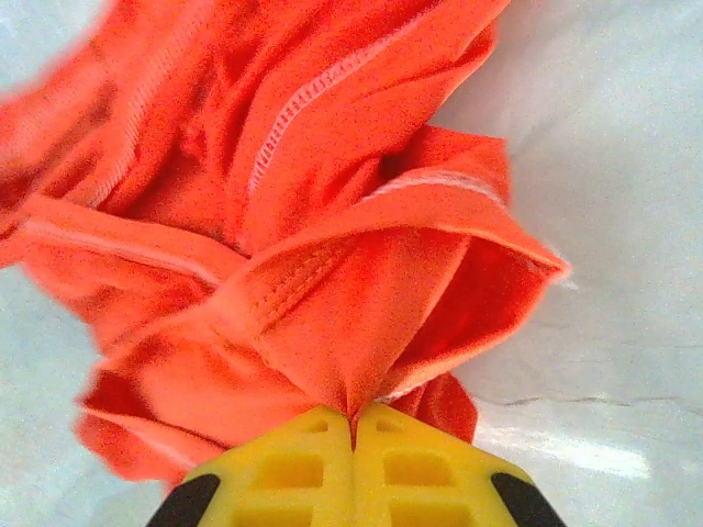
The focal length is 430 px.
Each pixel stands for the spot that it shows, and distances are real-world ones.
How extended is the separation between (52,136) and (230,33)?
114 millimetres

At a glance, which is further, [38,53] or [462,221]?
[38,53]

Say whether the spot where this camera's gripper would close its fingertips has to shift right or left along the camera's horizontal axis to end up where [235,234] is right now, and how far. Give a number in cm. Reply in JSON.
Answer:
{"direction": "left", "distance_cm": 4.4}

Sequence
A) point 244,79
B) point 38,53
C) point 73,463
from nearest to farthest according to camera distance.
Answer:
point 244,79 < point 38,53 < point 73,463

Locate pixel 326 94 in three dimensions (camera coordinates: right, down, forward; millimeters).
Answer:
(-6, -54, 136)

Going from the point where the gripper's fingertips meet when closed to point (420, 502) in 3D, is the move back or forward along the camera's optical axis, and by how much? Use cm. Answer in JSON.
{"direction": "back", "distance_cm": 3.5}

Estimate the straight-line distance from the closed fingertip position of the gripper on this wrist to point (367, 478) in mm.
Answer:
30

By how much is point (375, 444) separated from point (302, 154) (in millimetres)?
94

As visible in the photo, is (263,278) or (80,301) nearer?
(263,278)

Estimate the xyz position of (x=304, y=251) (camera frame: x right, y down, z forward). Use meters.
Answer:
(-0.011, -0.003, 0.111)

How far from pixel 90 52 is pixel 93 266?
0.334 ft

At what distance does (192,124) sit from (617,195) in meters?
0.162

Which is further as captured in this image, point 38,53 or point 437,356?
point 38,53

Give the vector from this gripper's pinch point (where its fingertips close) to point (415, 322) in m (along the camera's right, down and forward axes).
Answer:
(0.014, -0.022, 0.005)

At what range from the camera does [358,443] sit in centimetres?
7.2

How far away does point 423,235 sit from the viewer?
0.104 meters

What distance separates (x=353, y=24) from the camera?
0.138 meters

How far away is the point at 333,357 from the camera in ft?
0.323

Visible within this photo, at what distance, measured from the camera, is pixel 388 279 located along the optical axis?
10.2 centimetres

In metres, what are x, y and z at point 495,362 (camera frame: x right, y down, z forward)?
(0.055, 0.036, 0.158)

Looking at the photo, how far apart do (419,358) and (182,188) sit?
0.134m

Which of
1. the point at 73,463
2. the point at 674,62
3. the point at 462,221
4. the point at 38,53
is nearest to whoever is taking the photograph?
the point at 462,221

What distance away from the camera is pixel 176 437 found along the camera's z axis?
0.173m

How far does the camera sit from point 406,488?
60 millimetres

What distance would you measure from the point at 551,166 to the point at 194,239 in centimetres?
13.1

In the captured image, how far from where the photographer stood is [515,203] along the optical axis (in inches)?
5.74

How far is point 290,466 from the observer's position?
2.81 inches
